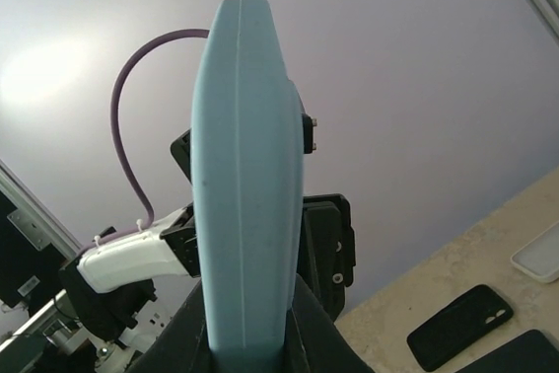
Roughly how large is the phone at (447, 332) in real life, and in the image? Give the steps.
Real span: about 15.0 cm
Opposite edges: (414, 355), (500, 297)
Apparent span = sqrt((500 - 414)^2 + (355 - 297)^2) = 104 px
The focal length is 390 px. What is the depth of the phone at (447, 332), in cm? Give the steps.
Depth = focal length * real span / apparent span = 390 * 15.0 / 104 = 56.2 cm
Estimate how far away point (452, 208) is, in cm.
77.3
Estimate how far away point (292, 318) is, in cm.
7.1
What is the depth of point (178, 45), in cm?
74.2
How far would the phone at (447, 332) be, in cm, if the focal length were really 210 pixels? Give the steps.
Depth = focal length * real span / apparent span = 210 * 15.0 / 104 = 30.3 cm
